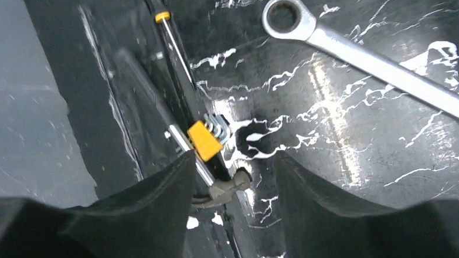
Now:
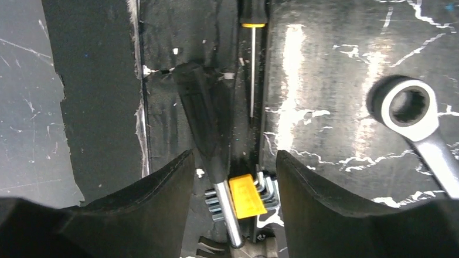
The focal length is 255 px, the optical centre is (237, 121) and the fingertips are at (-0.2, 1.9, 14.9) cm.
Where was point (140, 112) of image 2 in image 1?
[114, 103]
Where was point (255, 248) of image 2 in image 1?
[227, 184]
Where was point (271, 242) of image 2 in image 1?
[238, 174]
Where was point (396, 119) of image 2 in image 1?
[283, 30]
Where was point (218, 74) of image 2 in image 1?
[153, 57]
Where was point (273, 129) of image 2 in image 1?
[202, 79]
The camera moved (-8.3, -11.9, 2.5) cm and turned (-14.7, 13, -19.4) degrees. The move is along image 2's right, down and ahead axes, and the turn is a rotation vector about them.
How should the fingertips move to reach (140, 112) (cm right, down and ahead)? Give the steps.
Same point in image 1: (114, 103)
Lens distortion: small
Without the rotation = (114, 103) rotated by (14.7, -13, 19.4) degrees = (48, -35)
Shift in y = -35 - 112 = -147 px
Pixels from centre = -35 - 121 = -156 px
Depth = (focal length × move down - pixels from centre × move ahead) / shift = (255 × (-11.9) - (-156) × 2.5) / (-147) = (-3034.5 - (-390)) / (-147) = -2644.5 / (-147) = 18.0 cm
Right of the camera = (x - centre x) × depth / focal length = (140 - 237) × 18.0 / 255 = -6.8 cm
Down from the camera = (y - centre y) × depth / focal length = (112 - 121) × 18.0 / 255 = -0.6 cm
From the fingertips = (right, down, depth) - fingertips = (-6.8, -0.6, 18.0) - (-0.2, 1.9, 14.9) = (-6.6, -2.5, 3.1) cm
Between the fingers? no
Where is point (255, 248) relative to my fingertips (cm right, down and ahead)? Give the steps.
Same point in image 1: (227, 184)
Lens distortion: small
Without the rotation = (227, 184) rotated by (14.7, -13, 19.4) degrees = (159, 103)
Shift in y = 103 - 248 = -145 px
Pixels from centre = 103 - 121 = -18 px
Depth = (focal length × move down - pixels from centre × move ahead) / shift = (255 × (-11.9) - (-18) × 2.5) / (-145) = (-3034.5 - (-45)) / (-145) = -2989.5 / (-145) = 20.6 cm
Right of the camera ≈ 1.4 cm
Down from the camera ≈ 10.4 cm
From the fingertips = (right, down, depth) - fingertips = (1.4, 10.4, 20.6) - (-0.2, 1.9, 14.9) = (1.6, 8.5, 5.7) cm
Between the fingers? no
